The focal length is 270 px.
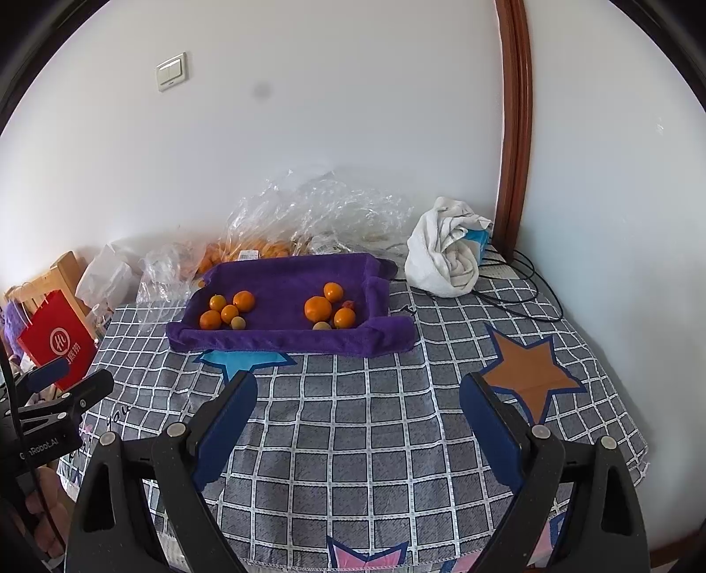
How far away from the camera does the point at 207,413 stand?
0.077 metres

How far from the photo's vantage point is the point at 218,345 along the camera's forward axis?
0.389 m

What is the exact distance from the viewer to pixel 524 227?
57.9cm

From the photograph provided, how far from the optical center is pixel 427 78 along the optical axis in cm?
43.8

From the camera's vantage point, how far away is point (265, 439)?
0.922ft

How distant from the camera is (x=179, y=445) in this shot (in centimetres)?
6.1

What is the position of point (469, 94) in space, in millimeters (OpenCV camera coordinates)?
(255, -477, 455)

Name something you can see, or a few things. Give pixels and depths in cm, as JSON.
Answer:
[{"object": "purple cloth-lined tray", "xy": [291, 340], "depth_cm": 38.0}, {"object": "white crumpled cloth", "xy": [446, 251], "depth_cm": 47.6}]

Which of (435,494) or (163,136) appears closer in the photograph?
(435,494)

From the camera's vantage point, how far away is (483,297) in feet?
1.507

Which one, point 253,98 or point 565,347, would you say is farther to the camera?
point 253,98

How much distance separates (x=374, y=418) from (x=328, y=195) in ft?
1.554

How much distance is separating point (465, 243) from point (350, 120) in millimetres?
363

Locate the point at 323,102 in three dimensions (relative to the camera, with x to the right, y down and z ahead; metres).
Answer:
(-0.077, -0.427, 0.471)

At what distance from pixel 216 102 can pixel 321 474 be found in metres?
0.723

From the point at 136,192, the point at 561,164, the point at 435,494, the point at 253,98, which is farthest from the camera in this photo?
the point at 136,192

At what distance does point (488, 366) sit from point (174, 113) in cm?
83.1

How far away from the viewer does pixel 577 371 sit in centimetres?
30.2
